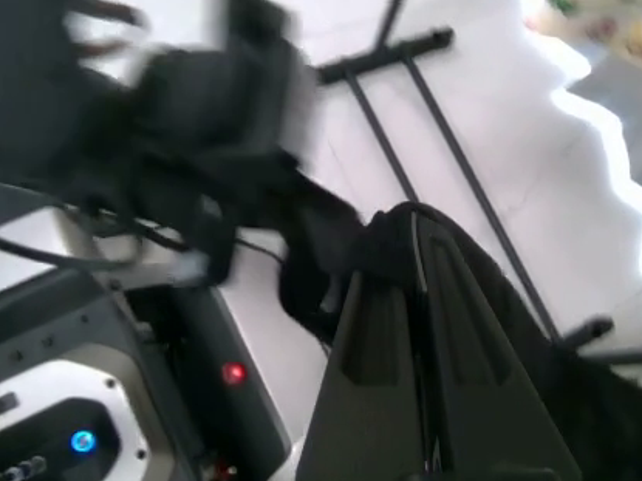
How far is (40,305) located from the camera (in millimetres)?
421

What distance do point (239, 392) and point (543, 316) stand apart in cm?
64.6

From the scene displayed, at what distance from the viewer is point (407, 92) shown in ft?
3.490

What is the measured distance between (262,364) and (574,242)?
2.395ft

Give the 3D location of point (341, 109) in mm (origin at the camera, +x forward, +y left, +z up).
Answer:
(1024, -42, 267)

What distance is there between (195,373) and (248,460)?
131 millimetres

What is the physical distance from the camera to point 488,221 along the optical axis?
1.014 m

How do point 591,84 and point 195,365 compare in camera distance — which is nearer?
point 195,365

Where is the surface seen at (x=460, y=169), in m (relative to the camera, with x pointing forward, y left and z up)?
(1.035, -0.292, 0.149)

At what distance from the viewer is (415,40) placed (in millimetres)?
1064

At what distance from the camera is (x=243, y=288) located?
2.253 feet

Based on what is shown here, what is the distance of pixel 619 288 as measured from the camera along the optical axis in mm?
1006

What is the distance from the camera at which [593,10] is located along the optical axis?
422 millimetres

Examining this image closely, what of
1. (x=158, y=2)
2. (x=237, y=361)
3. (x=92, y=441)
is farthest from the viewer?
(x=158, y=2)

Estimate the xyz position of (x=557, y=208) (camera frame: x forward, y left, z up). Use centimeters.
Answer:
(103.9, -50.8, 7.0)

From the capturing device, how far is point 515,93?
3.594 ft

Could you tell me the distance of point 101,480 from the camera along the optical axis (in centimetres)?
40.2

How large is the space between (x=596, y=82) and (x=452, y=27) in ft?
1.150

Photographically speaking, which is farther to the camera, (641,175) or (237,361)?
(641,175)

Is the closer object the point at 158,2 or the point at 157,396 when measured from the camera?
the point at 157,396

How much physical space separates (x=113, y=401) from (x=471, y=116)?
0.916 m

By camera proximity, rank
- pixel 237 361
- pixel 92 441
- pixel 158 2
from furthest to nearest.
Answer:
pixel 158 2 > pixel 237 361 > pixel 92 441

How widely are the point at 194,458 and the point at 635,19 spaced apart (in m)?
0.559
